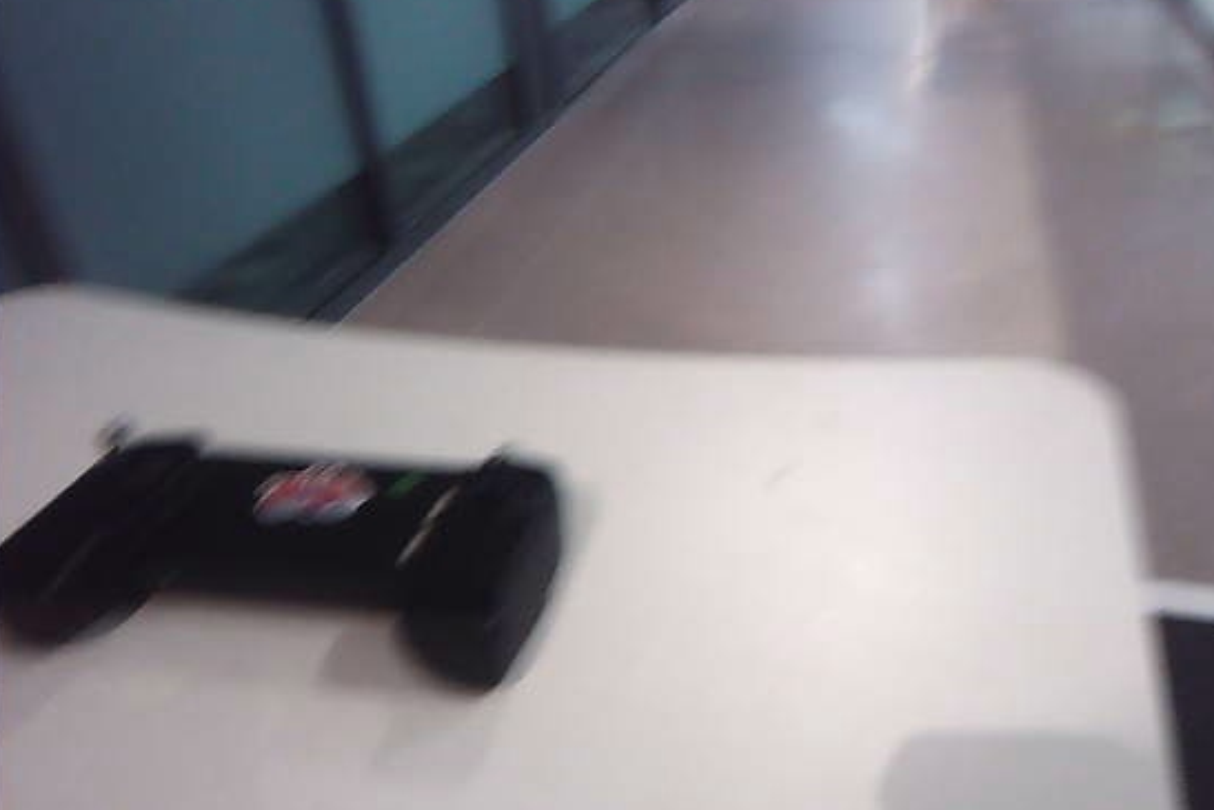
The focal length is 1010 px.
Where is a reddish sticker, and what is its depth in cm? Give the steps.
Pixel: (325, 491)
Edges: (256, 493), (373, 493)
Size in the image = 373 − 256 = 117 px
Real size ≈ 5.2 cm
Distance from the camera = focal length × real size ÷ size in the image = 1010 × 5.2 ÷ 117 = 44.9 cm
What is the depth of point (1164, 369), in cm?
192.0
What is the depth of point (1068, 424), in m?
0.510
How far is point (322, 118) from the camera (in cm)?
217.1
